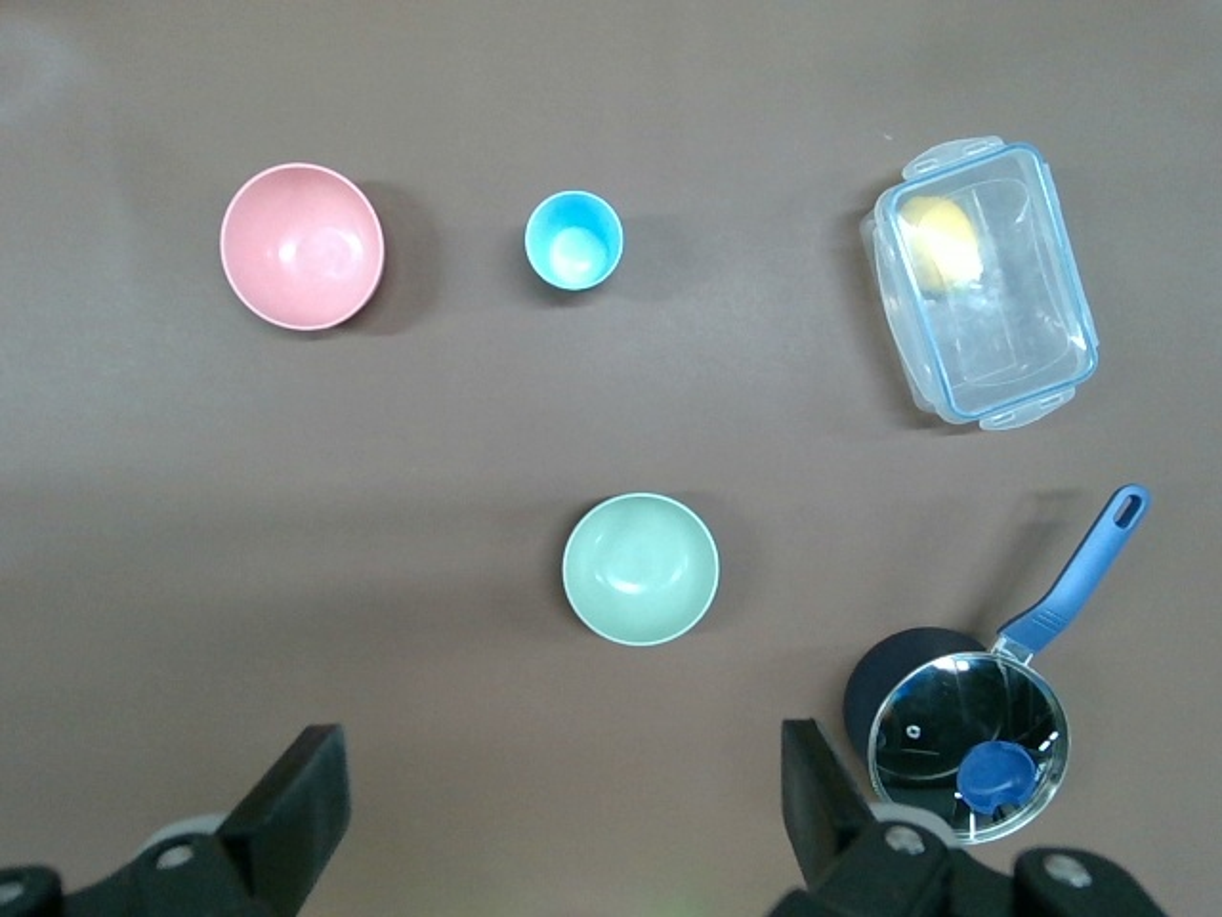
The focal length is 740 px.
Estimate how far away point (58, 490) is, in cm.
68.0
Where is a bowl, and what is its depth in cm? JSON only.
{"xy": [302, 247], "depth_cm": 65.0}
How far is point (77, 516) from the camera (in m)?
0.684
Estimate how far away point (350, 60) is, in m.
0.641
